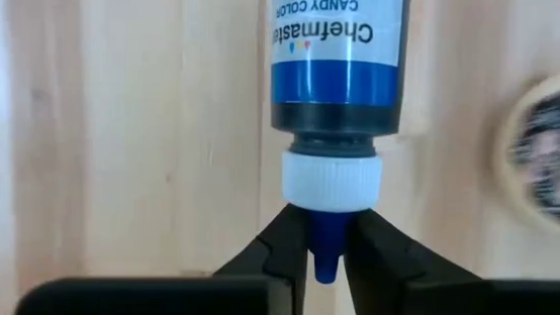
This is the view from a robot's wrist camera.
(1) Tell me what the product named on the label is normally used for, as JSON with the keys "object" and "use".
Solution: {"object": "candy color", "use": "coloring candy and other confections"}
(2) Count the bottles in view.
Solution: There is one bottle.
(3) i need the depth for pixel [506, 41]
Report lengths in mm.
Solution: 166 mm
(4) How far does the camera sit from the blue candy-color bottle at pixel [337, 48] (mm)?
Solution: 76 mm
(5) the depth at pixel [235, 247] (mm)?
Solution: 182 mm
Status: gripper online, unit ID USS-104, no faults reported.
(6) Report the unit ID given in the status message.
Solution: USS-104
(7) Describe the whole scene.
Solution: A black gripper is at the bottom of the view, around the blue tip of an upside-down Chefmaster candy color bottle with a white collar. Behind it is a pale wooden surface. At the right edge, a blurry round tan object with a dark, speckled middle is partly in view.
